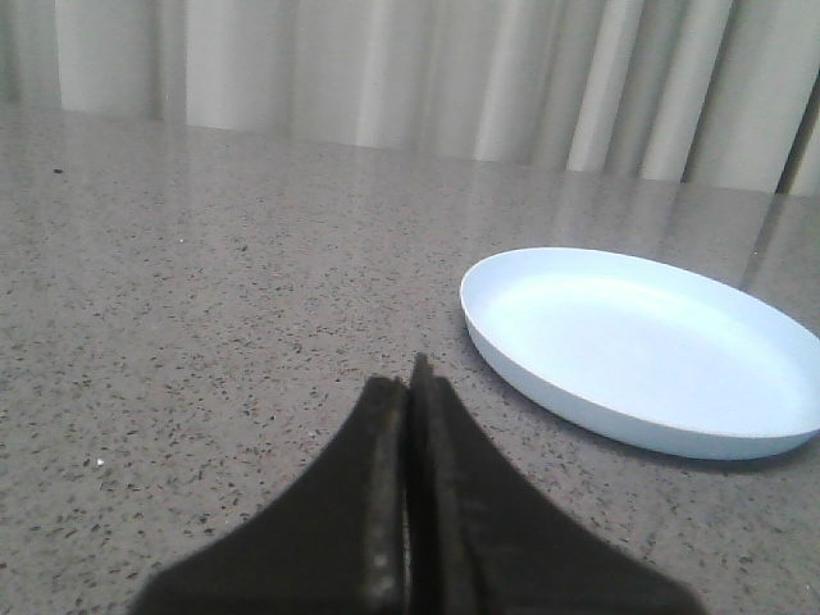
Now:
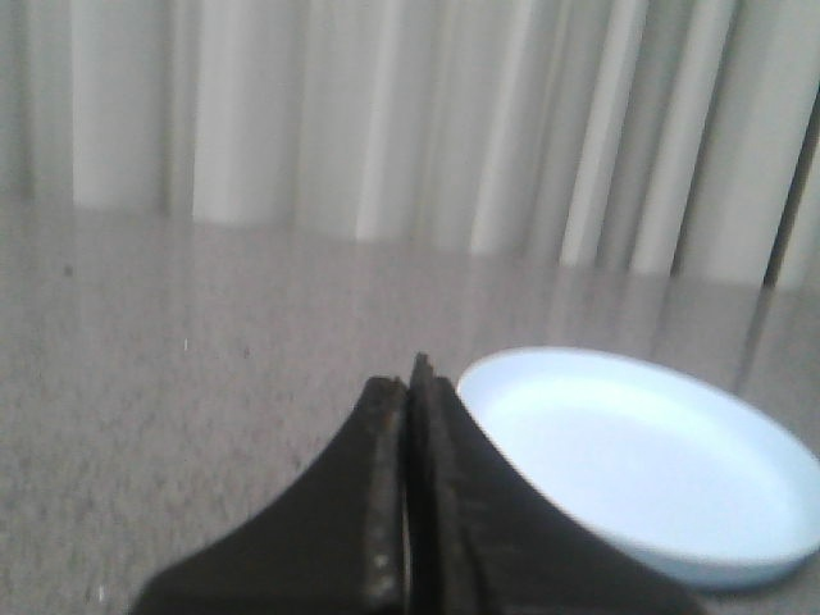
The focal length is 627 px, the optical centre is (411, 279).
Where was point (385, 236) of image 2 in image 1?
[386, 142]
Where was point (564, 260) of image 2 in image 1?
[571, 167]
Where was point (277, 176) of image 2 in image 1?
[272, 77]
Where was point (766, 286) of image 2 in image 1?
[780, 192]
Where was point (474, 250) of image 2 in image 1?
[478, 158]
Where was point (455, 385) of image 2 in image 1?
[459, 280]
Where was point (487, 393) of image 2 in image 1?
[492, 287]
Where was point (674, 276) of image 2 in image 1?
[685, 182]
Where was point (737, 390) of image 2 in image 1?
[746, 287]
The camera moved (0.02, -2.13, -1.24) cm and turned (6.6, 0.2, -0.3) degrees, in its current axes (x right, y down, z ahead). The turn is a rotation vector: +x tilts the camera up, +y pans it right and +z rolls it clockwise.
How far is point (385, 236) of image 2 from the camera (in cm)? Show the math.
Same point in image 1: (386, 142)
Lens distortion: small
Corrected for the turn = (386, 142) rotated by (-6.6, -0.2, 0.3) degrees = (385, 216)
Parallax in y = 216 - 236 = -20 px
Pixels from centre = 216 - 279 = -63 px
Depth = (focal length * move down - pixels from centre * move ahead) / parallax = (627 * (-2.13) - (-63) * (-1.24)) / (-20) = (-1335.51 - 78.12) / (-20) = -1413.63 / (-20) = 70.7 cm
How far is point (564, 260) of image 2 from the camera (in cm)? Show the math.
Same point in image 1: (571, 167)
Lens distortion: small
Corrected for the turn = (571, 167) rotated by (-6.6, -0.2, 0.3) degrees = (567, 241)
Parallax in y = 241 - 260 = -19 px
Pixels from centre = 241 - 279 = -38 px
Depth = (focal length * move down - pixels from centre * move ahead) / parallax = (627 * (-2.13) - (-38) * (-1.24)) / (-19) = (-1335.51 - 47.12) / (-19) = -1382.63 / (-19) = 72.8 cm
